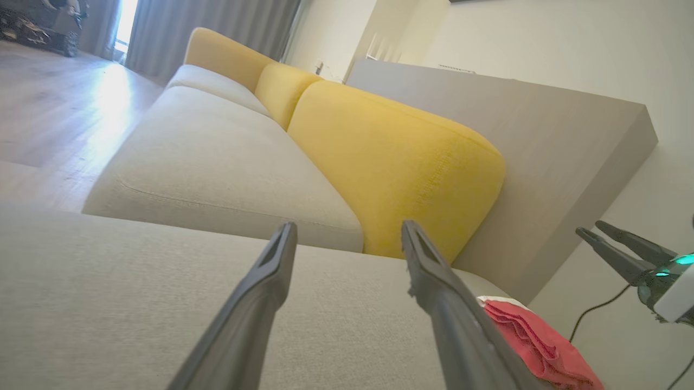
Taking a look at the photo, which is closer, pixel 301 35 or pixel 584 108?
pixel 584 108

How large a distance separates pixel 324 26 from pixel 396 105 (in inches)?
74.37

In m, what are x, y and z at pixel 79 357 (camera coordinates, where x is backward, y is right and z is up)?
(-0.158, -0.171, -0.096)

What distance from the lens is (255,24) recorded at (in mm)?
2991

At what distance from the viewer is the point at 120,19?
2.485m

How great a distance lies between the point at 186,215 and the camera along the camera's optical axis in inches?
17.77

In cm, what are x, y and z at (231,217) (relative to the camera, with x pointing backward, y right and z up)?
(-49.5, -21.7, -2.0)

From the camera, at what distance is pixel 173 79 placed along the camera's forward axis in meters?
1.511

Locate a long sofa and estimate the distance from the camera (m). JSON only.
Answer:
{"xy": [206, 163], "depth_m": 0.550}

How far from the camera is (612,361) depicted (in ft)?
2.284

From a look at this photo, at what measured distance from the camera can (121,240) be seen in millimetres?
264

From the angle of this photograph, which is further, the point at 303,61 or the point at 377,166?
the point at 303,61

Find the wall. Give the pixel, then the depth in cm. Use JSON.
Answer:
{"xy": [541, 32], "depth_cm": 103.1}

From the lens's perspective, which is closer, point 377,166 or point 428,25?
point 377,166

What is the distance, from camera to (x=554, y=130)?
0.706m

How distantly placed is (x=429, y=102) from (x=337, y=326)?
1.079 m

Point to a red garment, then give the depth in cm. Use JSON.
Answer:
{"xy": [537, 340], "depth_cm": 35.6}

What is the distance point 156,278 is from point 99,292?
0.043 metres

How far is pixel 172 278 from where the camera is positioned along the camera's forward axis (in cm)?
24.6

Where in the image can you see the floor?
[49,109]

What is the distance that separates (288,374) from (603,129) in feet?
2.778
